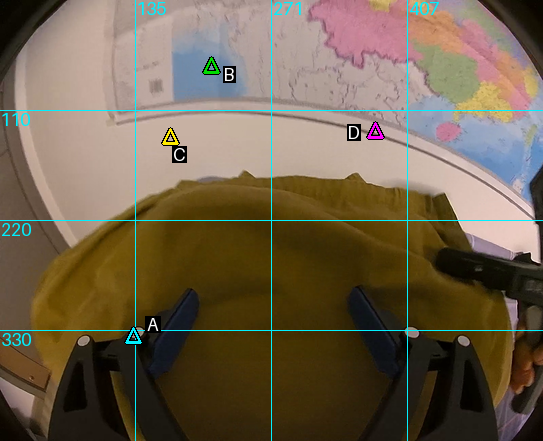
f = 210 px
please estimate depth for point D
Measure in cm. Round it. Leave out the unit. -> 20
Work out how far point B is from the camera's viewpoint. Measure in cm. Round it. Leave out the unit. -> 18
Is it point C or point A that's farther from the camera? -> point C
